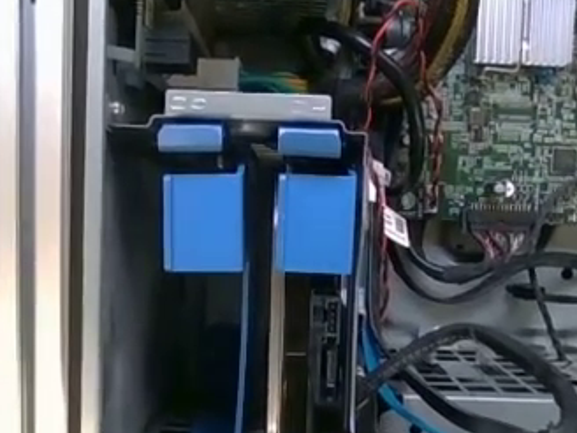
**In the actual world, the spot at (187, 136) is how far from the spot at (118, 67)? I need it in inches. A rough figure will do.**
1

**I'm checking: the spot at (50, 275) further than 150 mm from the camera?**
yes

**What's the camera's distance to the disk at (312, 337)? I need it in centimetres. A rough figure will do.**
19

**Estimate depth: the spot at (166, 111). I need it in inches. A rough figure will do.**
7

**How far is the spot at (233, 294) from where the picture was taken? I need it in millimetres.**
322

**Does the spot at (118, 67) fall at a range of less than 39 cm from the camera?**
yes

